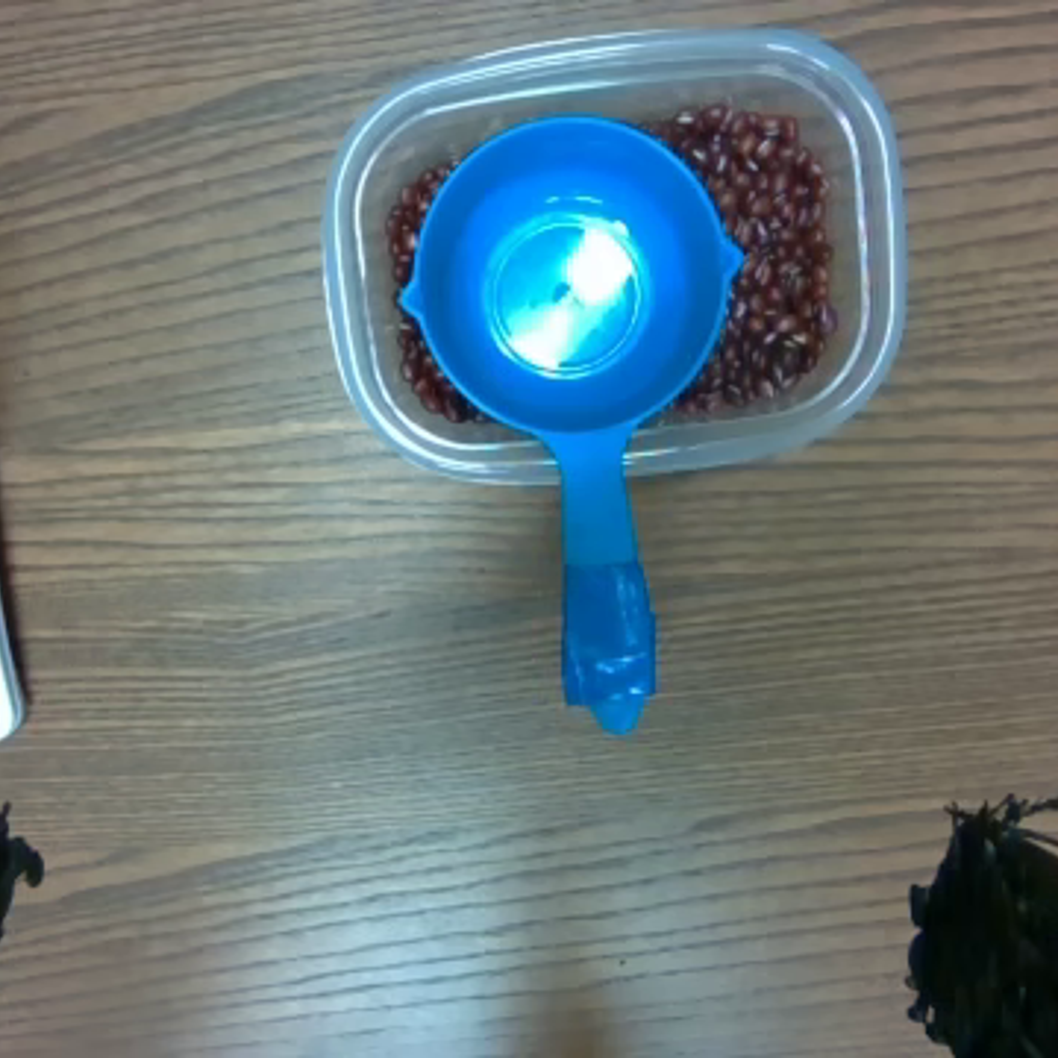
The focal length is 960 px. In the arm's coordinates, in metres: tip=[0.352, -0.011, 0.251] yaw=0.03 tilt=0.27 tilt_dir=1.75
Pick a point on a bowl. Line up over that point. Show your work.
Bowl: at (633, 74)
Spot straight below the gripper: (509, 507)
Gap right in the image ≈ 0.033 m
Gap up in the image ≈ 0.130 m
Image right, in the arm's axes = (cos(yaw), sin(yaw)) = (cos(0.03), sin(0.03)) = (1.000, 0.030)
Image up, in the arm's axes = (-sin(yaw), cos(yaw)) = (-0.030, 1.000)
Move = gap right × image right + gap up × image up = 0.033 × (1.000, 0.030) + 0.130 × (-0.030, 1.000) = (0.029, 0.131) m
New position = tip + move = (0.352, -0.011) + (0.029, 0.131) = (0.381, 0.120) m
Distance to move = √(0.029² + 0.131²) = 0.134 m
Lined up before moving (within 0.02 m)? 0.134 ≥ 0.02, so no
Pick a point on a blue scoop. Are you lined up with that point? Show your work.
Blue scoop: at (580, 254)
Spot straight below the gripper: (509, 507)
Gap right in the image ≈ 0.022 m
Gap up in the image ≈ 0.086 m
Image right, in the arm's axes = (cos(yaw), sin(yaw)) = (cos(0.03), sin(0.03)) = (1.000, 0.030)
Image up, in the arm's axes = (-sin(yaw), cos(yaw)) = (-0.030, 1.000)
Move = gap right × image right + gap up × image up = 0.022 × (1.000, 0.030) + 0.086 × (-0.030, 1.000) = (0.019, 0.087) m
New position = tip + move = (0.352, -0.011) + (0.019, 0.087) = (0.371, 0.076) m
Distance to move = √(0.019² + 0.087²) = 0.089 m
Lined up (within 0.02 m)? 0.089 ≥ 0.02, so no
